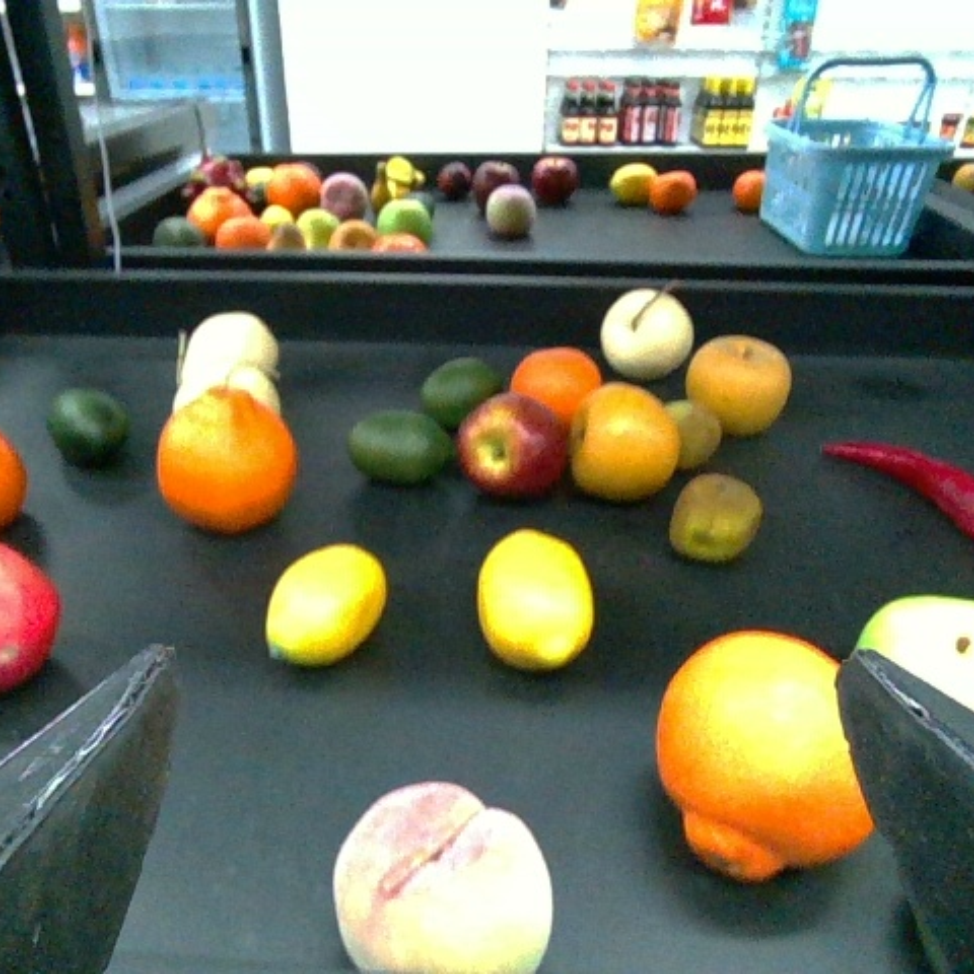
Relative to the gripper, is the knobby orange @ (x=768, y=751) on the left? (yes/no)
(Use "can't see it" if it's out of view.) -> No.
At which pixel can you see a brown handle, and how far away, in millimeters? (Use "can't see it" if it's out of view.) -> can't see it
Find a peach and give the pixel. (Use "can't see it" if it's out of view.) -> (x=443, y=885)
